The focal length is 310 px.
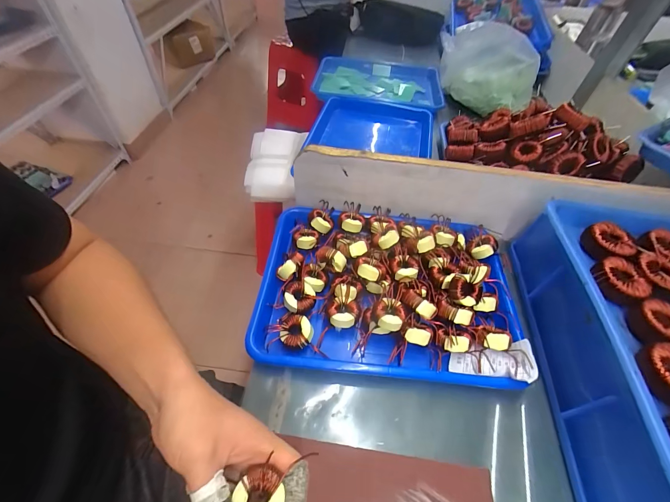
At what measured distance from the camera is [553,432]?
0.332m

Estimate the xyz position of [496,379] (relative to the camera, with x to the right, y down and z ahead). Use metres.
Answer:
(0.179, 0.143, 0.339)

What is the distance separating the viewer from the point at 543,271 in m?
0.413

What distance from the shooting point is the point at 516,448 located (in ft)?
1.028

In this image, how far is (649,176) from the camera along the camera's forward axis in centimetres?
49.1

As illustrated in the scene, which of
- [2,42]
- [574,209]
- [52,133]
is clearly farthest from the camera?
[52,133]

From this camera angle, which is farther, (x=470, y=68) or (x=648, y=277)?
(x=470, y=68)

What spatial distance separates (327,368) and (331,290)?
9.5cm

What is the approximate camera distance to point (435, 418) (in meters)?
0.337

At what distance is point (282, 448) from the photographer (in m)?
0.254

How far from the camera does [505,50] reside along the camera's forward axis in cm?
65.7

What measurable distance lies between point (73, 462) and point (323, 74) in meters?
0.866

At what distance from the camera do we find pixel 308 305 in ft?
1.267

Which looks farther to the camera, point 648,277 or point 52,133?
point 52,133

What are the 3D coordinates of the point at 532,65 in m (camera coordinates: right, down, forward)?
(0.418, -0.393, 0.649)

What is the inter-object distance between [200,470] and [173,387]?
0.228ft

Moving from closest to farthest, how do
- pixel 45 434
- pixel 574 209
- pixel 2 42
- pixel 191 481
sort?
pixel 191 481 < pixel 45 434 < pixel 574 209 < pixel 2 42

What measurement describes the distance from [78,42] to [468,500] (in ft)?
6.186

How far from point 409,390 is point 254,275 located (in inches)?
43.11

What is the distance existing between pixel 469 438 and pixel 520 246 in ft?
0.963

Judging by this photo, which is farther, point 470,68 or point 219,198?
point 219,198

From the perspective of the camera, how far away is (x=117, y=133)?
5.015 ft

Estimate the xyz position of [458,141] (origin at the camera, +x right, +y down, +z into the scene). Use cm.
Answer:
(22.4, -19.9, 55.4)
